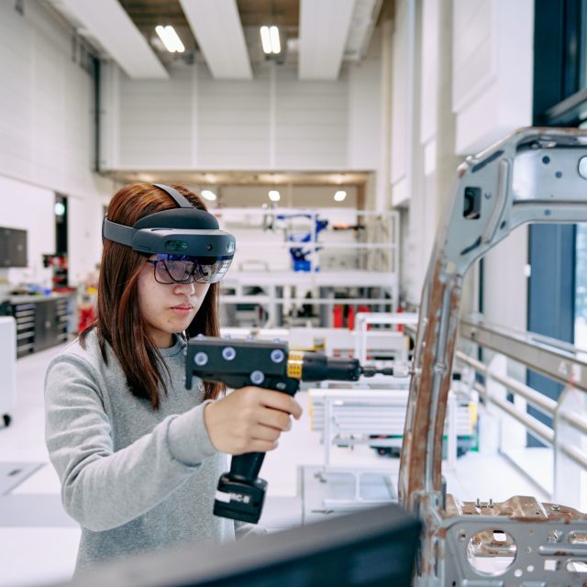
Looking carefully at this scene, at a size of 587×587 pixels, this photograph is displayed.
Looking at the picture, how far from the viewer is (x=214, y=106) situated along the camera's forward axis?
10594 mm

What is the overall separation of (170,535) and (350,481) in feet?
9.11

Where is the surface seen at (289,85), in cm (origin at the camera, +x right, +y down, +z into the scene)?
(-8, -391, 1061)

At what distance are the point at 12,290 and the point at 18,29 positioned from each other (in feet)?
12.4

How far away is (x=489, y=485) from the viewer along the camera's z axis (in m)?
3.52

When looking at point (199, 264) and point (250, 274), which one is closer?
point (199, 264)

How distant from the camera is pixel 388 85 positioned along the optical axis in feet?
30.6

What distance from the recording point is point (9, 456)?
405cm

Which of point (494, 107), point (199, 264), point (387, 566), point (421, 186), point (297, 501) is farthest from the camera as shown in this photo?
point (421, 186)

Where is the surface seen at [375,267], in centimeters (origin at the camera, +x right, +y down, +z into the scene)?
(157, -50, 1081)

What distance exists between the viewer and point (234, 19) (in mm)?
7793

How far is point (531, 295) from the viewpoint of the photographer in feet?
14.1

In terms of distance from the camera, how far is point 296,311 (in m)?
9.69

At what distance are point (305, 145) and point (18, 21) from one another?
5.06 meters

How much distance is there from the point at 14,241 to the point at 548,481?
7336mm

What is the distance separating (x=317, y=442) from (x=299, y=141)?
24.4 ft

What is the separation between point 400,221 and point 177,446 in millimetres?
9314

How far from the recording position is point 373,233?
10719mm

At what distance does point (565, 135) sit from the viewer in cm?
89

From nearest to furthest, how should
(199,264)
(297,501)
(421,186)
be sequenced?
1. (199,264)
2. (297,501)
3. (421,186)

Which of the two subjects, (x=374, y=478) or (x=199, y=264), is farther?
(x=374, y=478)

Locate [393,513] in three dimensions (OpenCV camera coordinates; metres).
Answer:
(0.07, 0.17, 0.42)

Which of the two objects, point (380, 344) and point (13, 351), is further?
point (380, 344)
